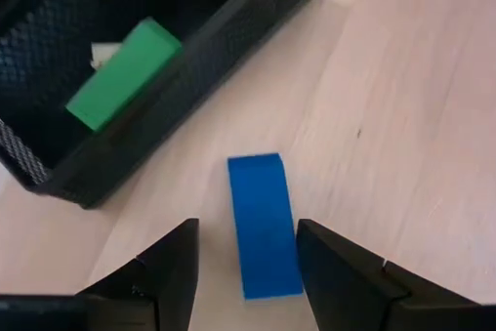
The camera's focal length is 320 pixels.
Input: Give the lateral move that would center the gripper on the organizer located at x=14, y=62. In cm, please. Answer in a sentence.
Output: The lateral shift required before the jaws line up with the organizer is 8.5 cm left.
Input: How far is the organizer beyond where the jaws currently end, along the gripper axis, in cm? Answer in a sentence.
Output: Measured along the approach axis, the fingertips are short of the organizer by 3.0 cm.
